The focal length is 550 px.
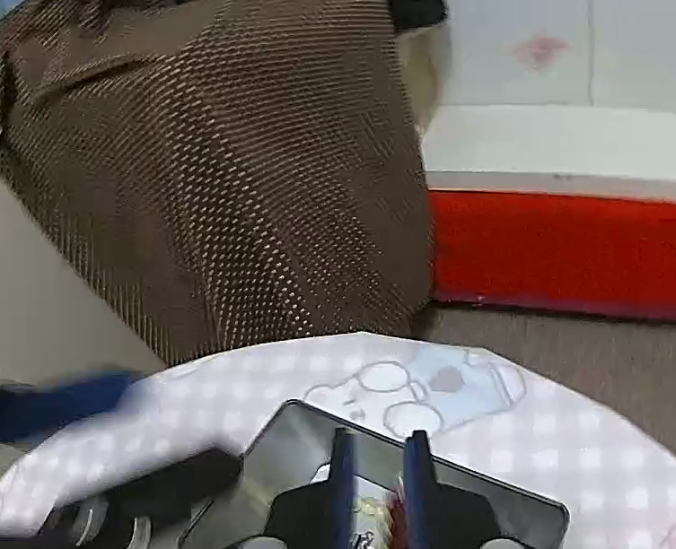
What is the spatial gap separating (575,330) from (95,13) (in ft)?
3.915

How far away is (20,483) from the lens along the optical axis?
0.351 metres

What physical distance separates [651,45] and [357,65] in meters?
0.694

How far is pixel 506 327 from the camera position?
1223 millimetres

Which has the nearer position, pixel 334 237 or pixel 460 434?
pixel 460 434

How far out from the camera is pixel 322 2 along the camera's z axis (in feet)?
2.441

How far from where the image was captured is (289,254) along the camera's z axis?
69.8 centimetres

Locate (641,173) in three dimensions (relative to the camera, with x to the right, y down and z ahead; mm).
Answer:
(569, -200, 926)

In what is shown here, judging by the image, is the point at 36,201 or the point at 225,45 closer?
the point at 225,45

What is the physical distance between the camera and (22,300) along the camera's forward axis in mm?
851

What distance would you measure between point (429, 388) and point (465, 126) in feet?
3.216

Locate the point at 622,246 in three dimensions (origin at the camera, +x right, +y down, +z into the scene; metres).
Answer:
(0.550, -0.061, 0.977)

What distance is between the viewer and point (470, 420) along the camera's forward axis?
0.302 m

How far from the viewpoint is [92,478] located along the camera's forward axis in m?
0.339

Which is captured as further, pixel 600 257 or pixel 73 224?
pixel 600 257

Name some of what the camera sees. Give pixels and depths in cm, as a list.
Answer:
- tin (519,515): 19.3 cm

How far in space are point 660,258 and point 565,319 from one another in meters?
0.296

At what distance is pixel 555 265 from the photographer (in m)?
1.068
